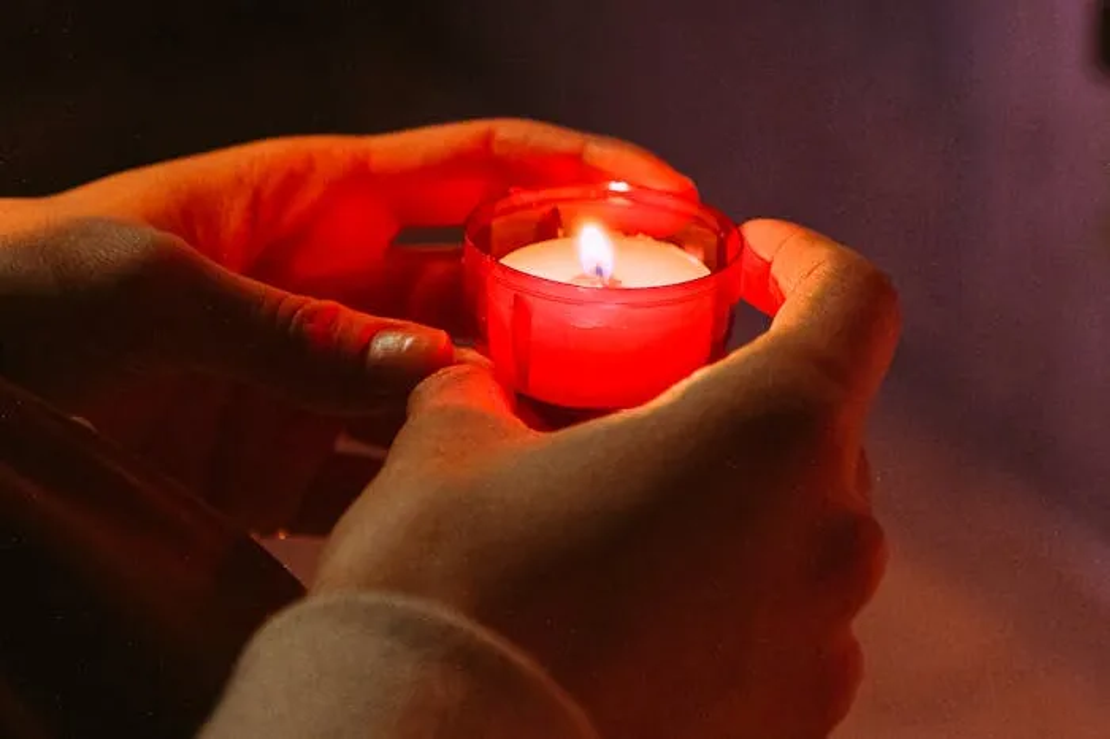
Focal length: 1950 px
Operator: How wide does the red candle holder at (606,310) measure? Reply in plain English.
Robot: roughly 5.4cm
Operator: Along its longest axis, how long is the white wax at (625,262)? Reply in plain English.
Robot: Around 4.4cm long.
Operator: distance from camera to the red candle holder at (606,310)? Reply in plain English.
Robot: 37.7cm from the camera.
